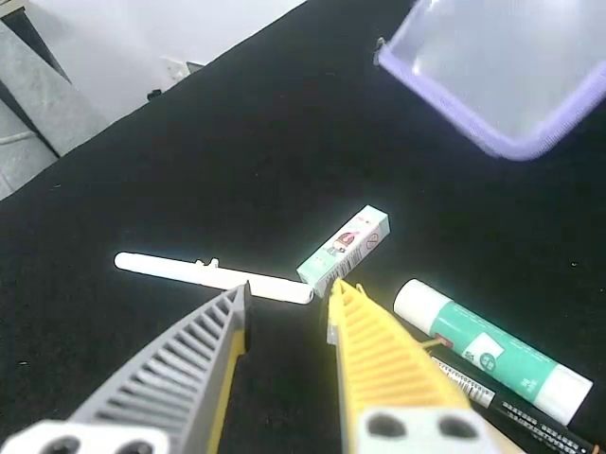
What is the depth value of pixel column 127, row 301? 29.2cm
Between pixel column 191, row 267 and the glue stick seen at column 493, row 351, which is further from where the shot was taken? Pixel column 191, row 267
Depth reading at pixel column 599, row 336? 19.3cm
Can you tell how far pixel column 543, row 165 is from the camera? 27.1cm
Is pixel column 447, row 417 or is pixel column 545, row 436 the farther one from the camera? Pixel column 545, row 436
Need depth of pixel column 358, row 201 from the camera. 29.5cm
